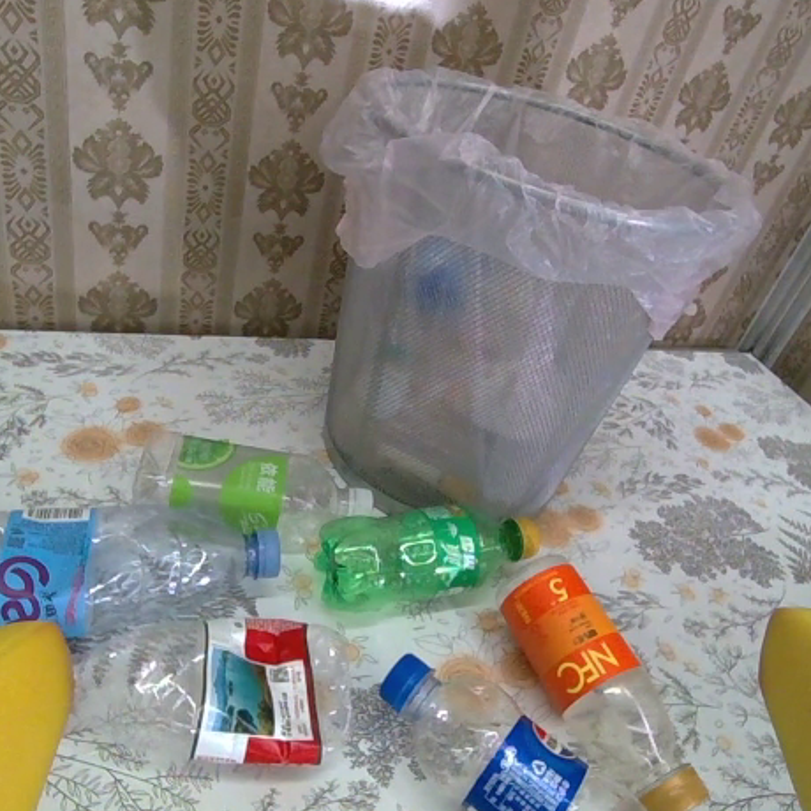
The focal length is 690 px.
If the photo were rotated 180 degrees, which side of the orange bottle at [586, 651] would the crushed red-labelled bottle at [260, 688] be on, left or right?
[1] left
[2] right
2

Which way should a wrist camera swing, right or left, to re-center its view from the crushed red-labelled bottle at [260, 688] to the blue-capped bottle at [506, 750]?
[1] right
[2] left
1

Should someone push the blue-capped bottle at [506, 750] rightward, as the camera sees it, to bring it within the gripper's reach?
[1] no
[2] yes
1

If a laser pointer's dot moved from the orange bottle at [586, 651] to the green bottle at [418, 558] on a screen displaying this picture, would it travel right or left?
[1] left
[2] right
1

